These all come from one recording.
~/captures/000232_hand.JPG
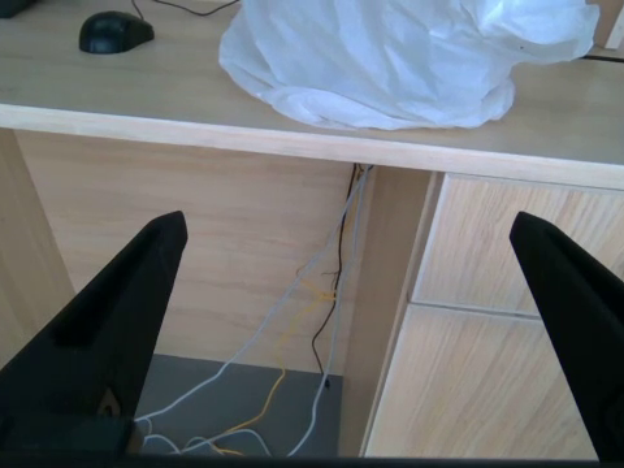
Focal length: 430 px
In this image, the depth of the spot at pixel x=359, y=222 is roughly 83 cm.
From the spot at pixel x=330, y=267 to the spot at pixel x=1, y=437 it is 86 cm.
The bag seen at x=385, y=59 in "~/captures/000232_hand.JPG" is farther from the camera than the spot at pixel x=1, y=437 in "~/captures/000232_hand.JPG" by 18 cm.
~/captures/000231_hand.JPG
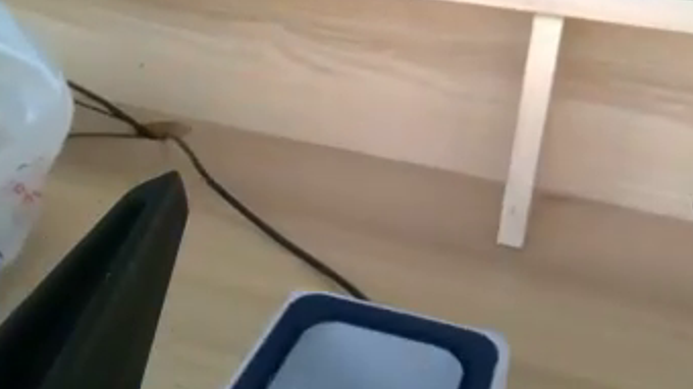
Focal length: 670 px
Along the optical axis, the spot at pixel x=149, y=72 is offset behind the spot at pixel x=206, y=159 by 8 cm.
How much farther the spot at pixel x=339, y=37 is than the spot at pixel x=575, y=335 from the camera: 16 cm.
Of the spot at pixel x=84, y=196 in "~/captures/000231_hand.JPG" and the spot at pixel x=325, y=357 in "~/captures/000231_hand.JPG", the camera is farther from the spot at pixel x=84, y=196 in "~/captures/000231_hand.JPG".
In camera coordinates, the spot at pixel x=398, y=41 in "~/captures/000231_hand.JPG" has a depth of 48 cm.
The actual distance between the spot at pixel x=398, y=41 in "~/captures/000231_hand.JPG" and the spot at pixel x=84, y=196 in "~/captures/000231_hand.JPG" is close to 25 cm.
